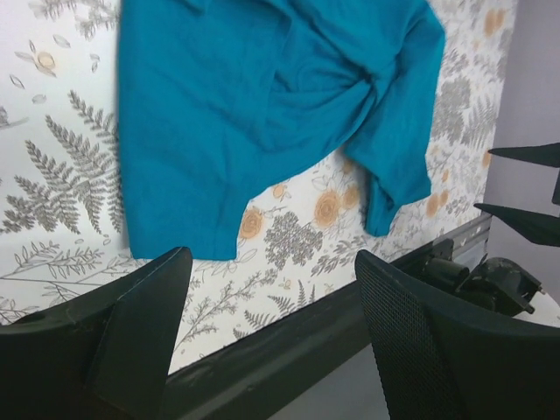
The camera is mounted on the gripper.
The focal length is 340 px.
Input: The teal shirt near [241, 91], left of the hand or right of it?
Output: left
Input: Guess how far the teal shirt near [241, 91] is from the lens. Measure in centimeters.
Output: 25.9 centimeters
